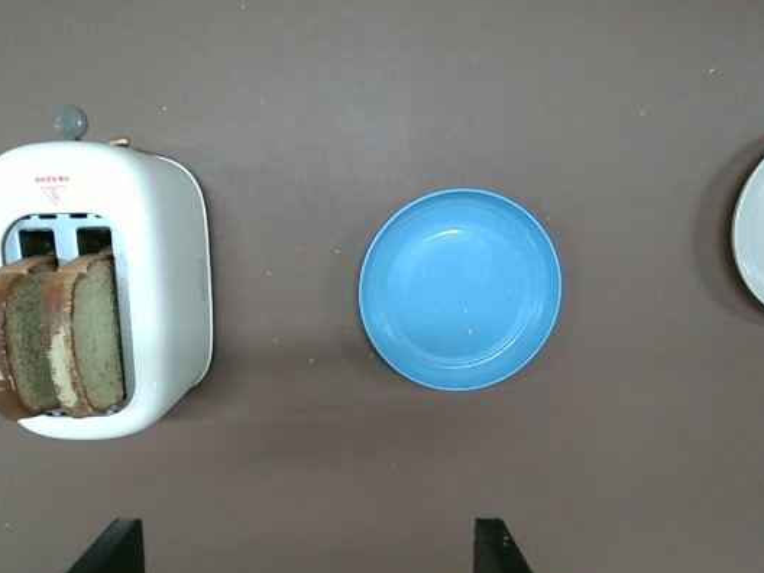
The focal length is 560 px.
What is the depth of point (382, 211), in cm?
55.6
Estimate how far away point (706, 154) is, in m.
0.549
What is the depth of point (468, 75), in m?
0.536
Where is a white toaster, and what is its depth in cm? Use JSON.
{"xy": [70, 197], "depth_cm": 39.3}
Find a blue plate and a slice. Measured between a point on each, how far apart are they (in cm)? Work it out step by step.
Blue plate: pixel (459, 294), depth ≈ 56.4 cm
Slice: pixel (9, 294), depth ≈ 35.1 cm
Difference in the image plane ≈ 32.6 cm
Depth difference = 56.4 − 35.1 = 21.3 cm
Distance = √(difference in the image plane² + depth difference²) = √(32.6² + 21.3²) = 38.9 cm
